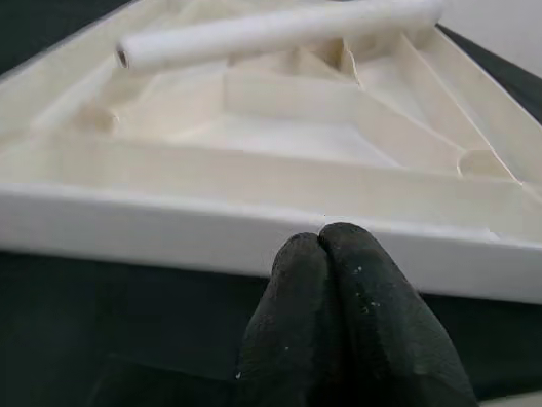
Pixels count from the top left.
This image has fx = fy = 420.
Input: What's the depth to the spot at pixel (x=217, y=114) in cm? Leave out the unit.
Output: 25.9
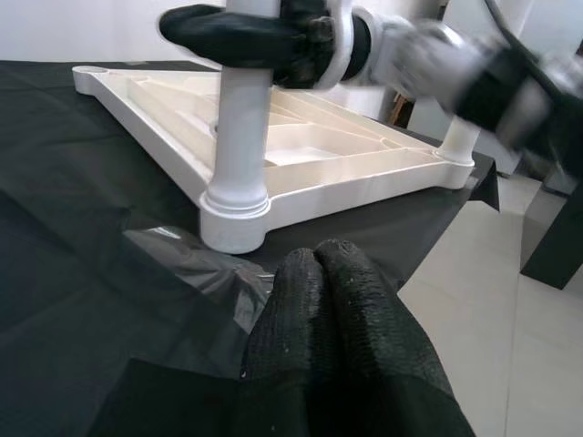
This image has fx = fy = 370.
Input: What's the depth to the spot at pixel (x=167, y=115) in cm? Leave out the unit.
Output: 40.2
